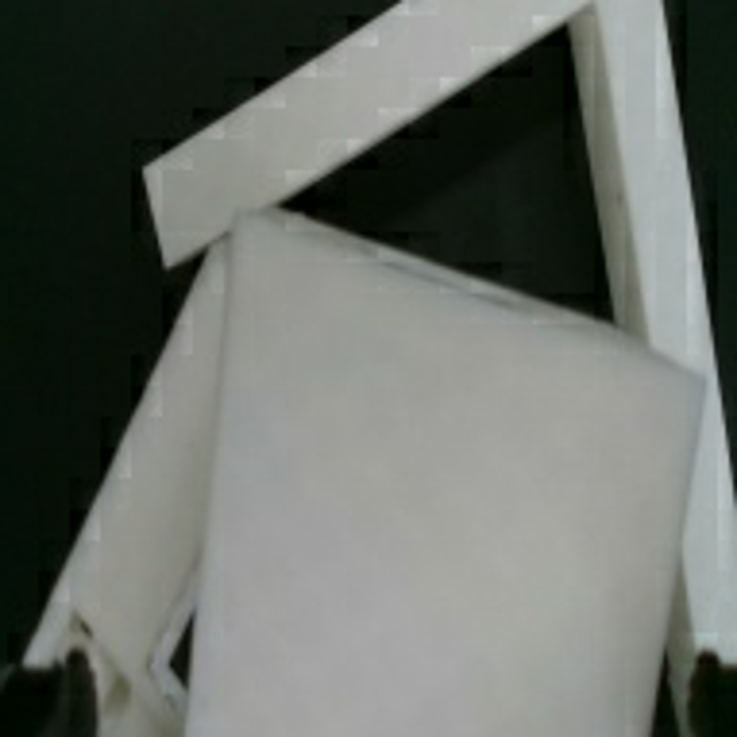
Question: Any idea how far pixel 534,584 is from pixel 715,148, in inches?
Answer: It comes to 7.7 in.

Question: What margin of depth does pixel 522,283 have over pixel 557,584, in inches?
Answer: 6.3 in farther.

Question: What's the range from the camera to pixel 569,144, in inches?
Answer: The depth is 9.1 in.

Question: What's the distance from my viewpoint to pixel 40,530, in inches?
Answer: I'd estimate 9.7 in.

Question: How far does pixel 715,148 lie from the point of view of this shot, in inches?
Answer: Maybe 9.0 in.

